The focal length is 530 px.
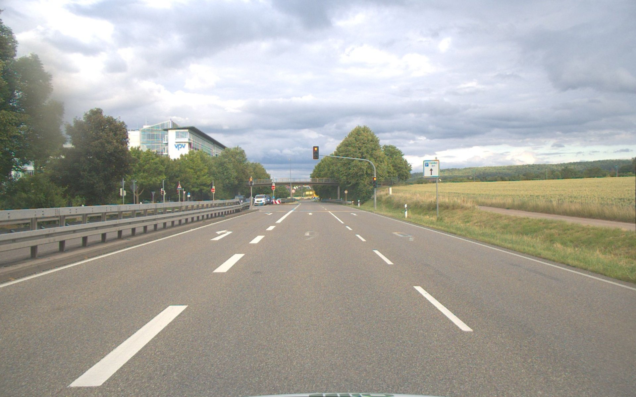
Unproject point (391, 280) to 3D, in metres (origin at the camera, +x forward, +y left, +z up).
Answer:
(9.55, -1.22, -1.45)

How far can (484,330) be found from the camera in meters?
6.07

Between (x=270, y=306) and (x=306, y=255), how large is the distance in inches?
238

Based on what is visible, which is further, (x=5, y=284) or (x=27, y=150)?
(x=27, y=150)

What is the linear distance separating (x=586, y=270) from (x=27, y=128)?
31320 millimetres

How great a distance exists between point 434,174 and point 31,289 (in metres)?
26.5

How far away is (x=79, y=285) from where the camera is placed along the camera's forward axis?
29.2 feet

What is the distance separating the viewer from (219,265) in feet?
37.4

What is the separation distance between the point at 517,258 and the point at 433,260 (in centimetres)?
216

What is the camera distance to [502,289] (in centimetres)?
885

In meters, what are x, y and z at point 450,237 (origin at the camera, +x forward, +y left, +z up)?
(19.62, -4.69, -1.48)

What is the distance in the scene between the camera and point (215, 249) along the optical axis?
583 inches

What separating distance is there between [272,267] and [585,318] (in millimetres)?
6219

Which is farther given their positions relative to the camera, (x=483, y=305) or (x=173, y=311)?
(x=483, y=305)

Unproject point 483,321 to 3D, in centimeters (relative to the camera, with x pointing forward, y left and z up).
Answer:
(652, -195, -147)

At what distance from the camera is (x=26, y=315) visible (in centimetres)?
677

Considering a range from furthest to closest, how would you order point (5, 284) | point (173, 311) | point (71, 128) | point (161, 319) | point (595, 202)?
1. point (71, 128)
2. point (595, 202)
3. point (5, 284)
4. point (173, 311)
5. point (161, 319)

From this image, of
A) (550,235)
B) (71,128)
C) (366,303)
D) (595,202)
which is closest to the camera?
(366,303)

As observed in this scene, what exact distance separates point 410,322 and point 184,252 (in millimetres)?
8961

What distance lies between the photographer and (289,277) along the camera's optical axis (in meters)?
9.84

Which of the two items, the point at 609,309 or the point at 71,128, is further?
the point at 71,128

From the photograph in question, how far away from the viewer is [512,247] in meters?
15.9

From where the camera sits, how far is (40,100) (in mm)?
30015
